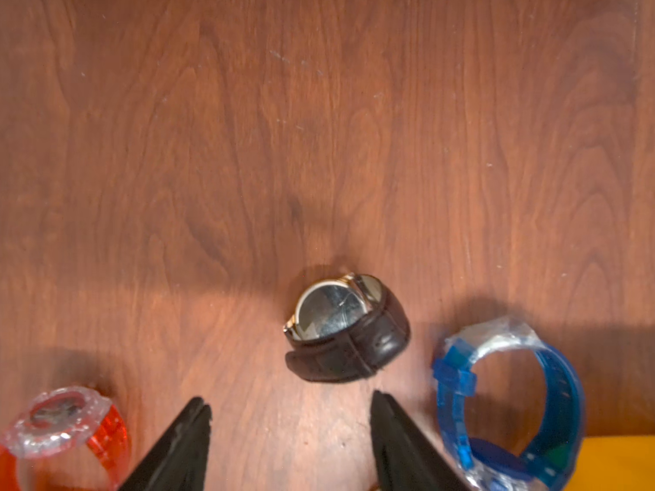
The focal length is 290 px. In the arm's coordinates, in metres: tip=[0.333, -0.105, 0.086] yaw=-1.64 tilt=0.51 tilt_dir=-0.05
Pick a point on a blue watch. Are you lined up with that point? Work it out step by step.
Blue watch: at (493, 470)
Where the gripper would land: (295, 352)
Gap right in the picture: about 0.096 m
Gap up in the picture: about -0.054 m
Picture right, in the arm's axes = (cos(yaw), sin(yaw)) = (cos(-1.64), sin(-1.64)) = (-0.069, -0.998)
Picture up, in the arm's axes = (-sin(yaw), cos(yaw)) = (0.998, -0.069)
Move = gap right * picture right + gap up * picture up = 0.096 * (-0.069, -0.998) + (-0.054) * (0.998, -0.069) = (-0.061, -0.092) m
Goal = tip + move = (0.333, -0.105) + (-0.061, -0.092) = (0.272, -0.197) m
Length of the move = sqrt((-0.061)^2 + (-0.092)^2) = 0.110 m
Lined up (within 0.02 m)? 0.110 >= 0.02, so no
